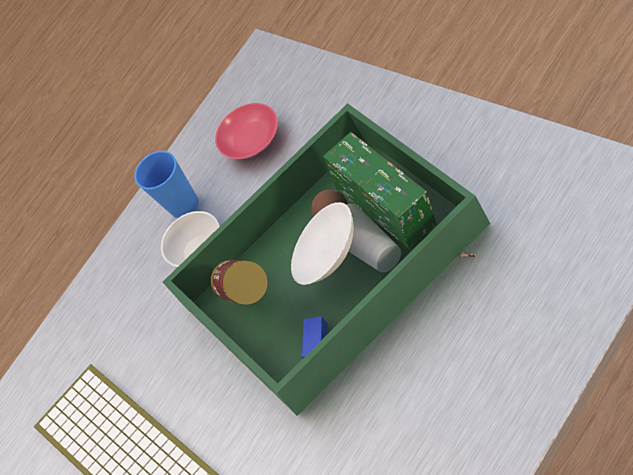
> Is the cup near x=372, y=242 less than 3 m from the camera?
yes
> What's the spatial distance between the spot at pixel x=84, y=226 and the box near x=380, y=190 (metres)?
1.45
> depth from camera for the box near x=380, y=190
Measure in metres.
2.15
